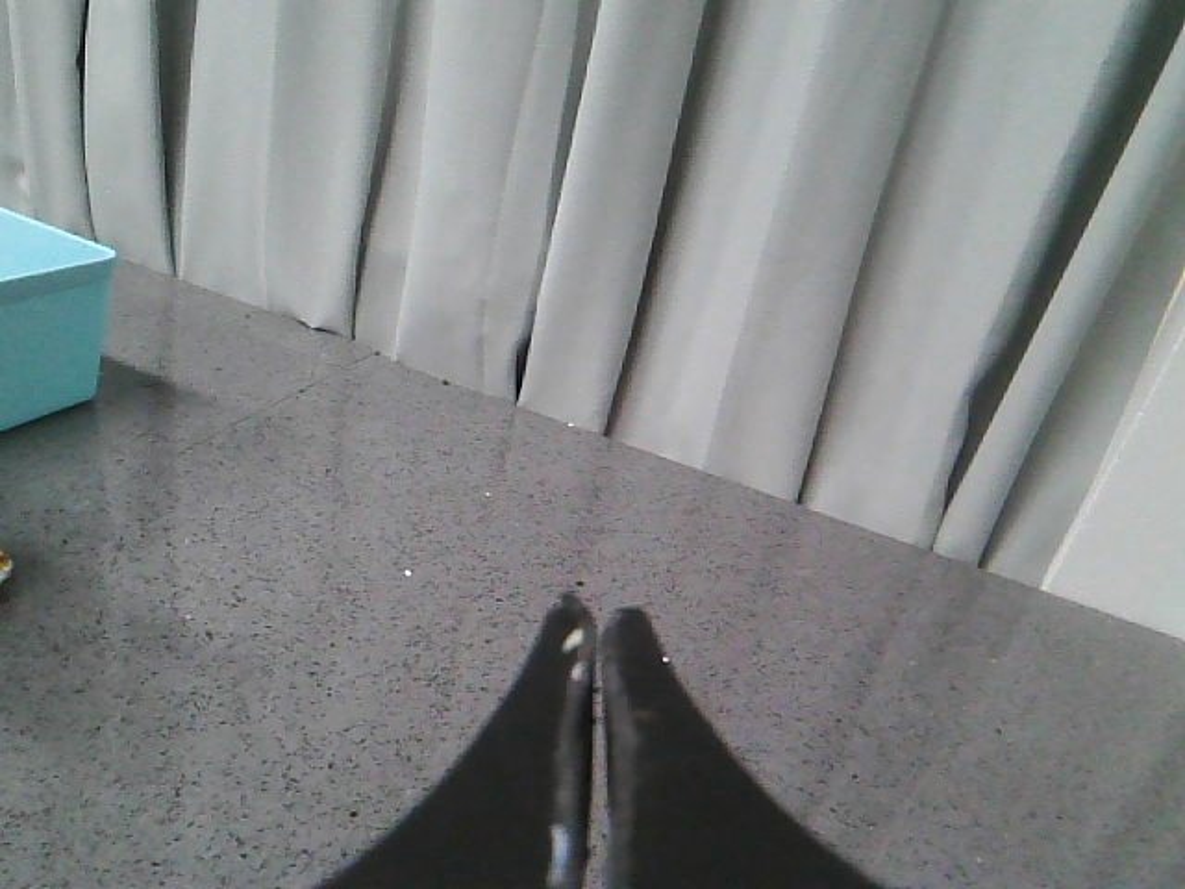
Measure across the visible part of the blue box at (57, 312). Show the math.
True size ≈ 11.6 cm
Opposite edges: (57, 230), (57, 410)
Apparent size = 410 − 230 = 180 px
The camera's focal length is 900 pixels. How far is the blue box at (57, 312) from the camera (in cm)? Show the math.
Distance from the camera = focal length × true size ÷ apparent size = 900 × 11.6 ÷ 180 = 58.0 cm
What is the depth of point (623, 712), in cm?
8.7
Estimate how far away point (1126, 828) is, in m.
0.470
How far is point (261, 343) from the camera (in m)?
0.757
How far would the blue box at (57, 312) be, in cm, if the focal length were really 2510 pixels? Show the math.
Distance from the camera = focal length × true size ÷ apparent size = 2510 × 11.6 ÷ 180 = 161.8 cm
